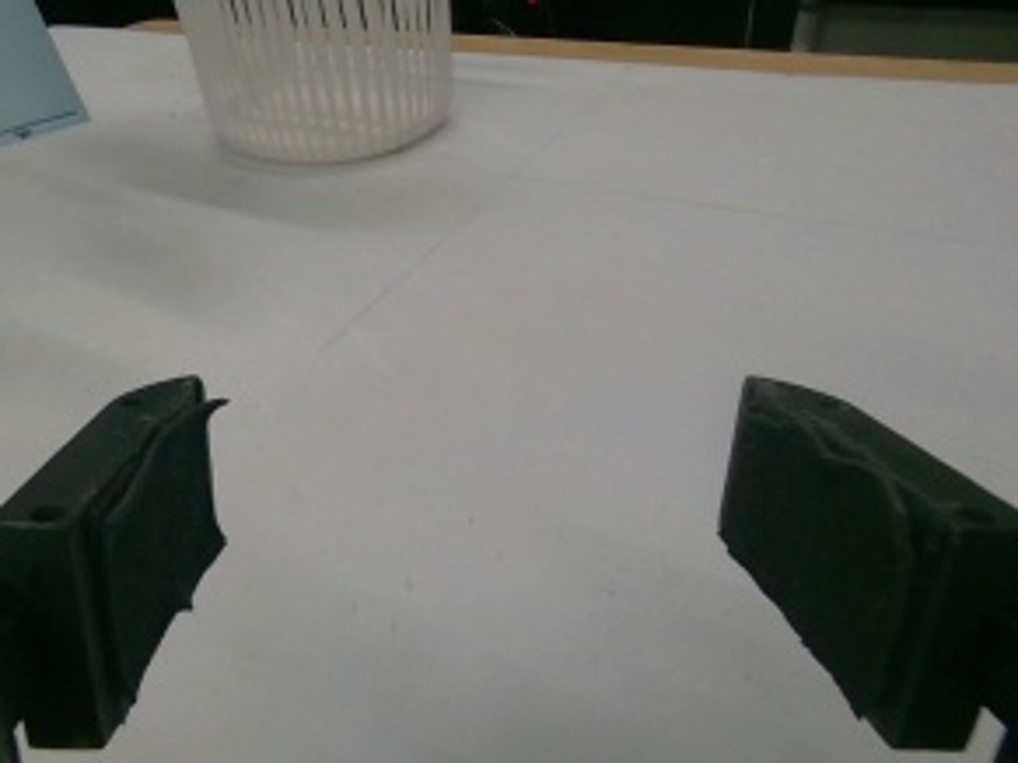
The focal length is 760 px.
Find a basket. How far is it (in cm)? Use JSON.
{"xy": [323, 64], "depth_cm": 31.4}
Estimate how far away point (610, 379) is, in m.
0.215
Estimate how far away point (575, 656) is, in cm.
15.3
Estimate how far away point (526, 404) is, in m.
0.211
